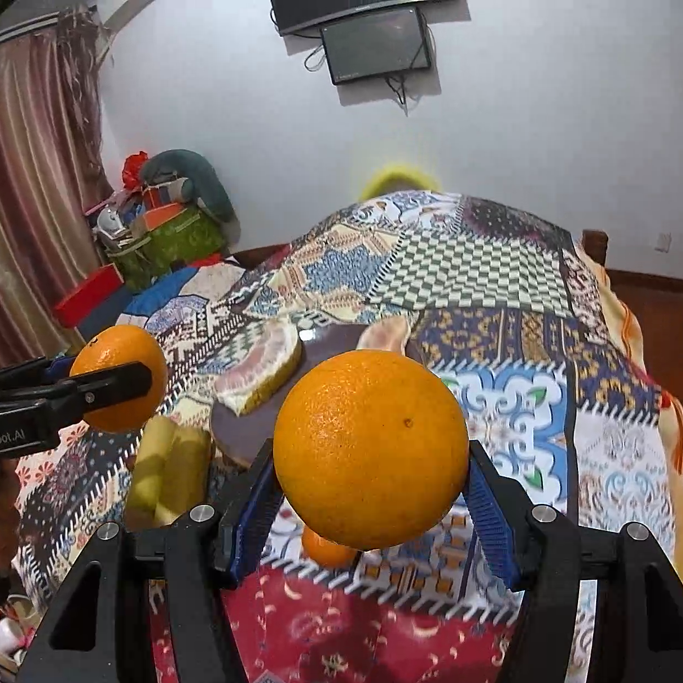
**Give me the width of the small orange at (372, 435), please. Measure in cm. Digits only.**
5.9

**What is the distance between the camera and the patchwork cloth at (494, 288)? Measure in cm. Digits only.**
42.1

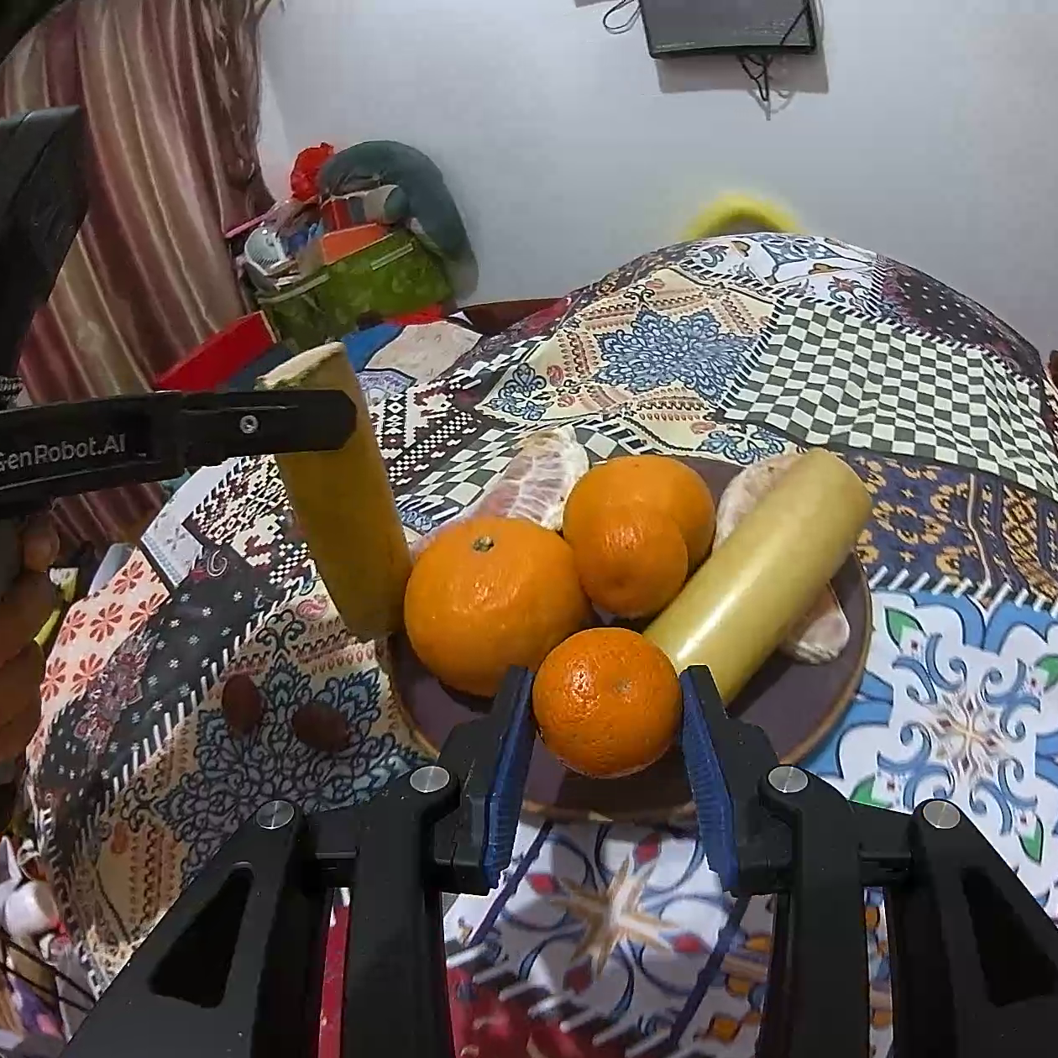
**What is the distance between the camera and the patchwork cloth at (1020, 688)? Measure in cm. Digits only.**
15.5

